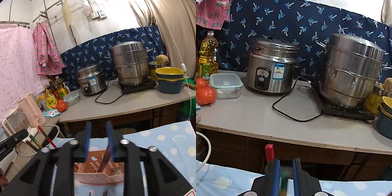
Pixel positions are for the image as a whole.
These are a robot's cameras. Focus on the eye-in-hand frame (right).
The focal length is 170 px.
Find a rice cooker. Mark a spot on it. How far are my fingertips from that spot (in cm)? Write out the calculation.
Where the fingertips would meet: pixel (285, 162), depth ≈ 13.1 cm
Rice cooker: pixel (271, 68), depth ≈ 74.1 cm
Forward = object depth − fingertip depth = 74.1 − 13.1 = 61.0 cm
Right of the fingertips ≈ -6.7 cm
Down from the fingertips ≈ -26.3 cm
Straight-line distance = √(forward² + right² + down²) = √(61.0² + (-6.7)² + (-26.3)²) = 66.8 cm
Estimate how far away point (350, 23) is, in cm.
87.1
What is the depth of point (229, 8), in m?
0.809
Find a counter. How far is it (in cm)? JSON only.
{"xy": [259, 124], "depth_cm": 59.6}
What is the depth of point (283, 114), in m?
0.692
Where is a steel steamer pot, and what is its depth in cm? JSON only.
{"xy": [352, 72], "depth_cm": 66.0}
